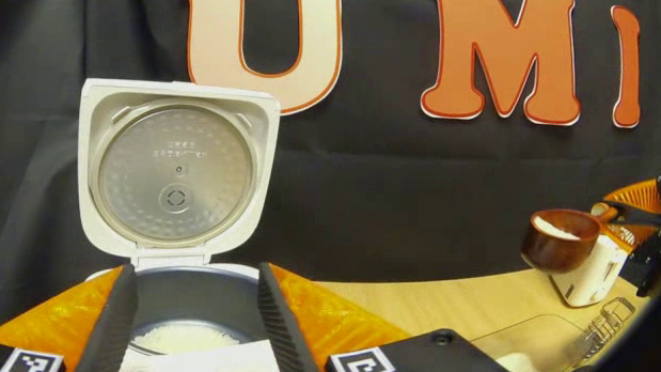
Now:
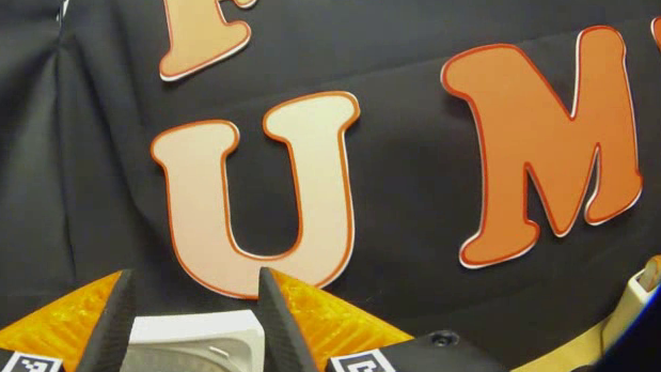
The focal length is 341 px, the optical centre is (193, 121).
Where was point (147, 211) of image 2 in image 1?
[163, 39]
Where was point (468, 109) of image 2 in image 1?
out of view
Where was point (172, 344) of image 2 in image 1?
[213, 96]
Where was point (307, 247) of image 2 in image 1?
[303, 67]
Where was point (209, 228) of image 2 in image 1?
[224, 44]
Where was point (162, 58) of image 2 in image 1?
out of view
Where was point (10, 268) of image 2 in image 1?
[27, 90]
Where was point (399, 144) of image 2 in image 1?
[381, 4]
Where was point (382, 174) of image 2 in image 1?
[366, 23]
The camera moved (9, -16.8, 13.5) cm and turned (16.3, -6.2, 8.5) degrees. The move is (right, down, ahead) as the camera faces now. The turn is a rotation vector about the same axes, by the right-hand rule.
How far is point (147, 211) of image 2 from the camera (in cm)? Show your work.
Match in image 1: (163, 39)
Lens distortion: too large to triangulate
Estimated depth ≈ 64.0 cm
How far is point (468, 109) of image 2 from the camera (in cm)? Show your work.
Match in image 1: out of view, so can't triangulate
Estimated depth ≈ 32.6 cm
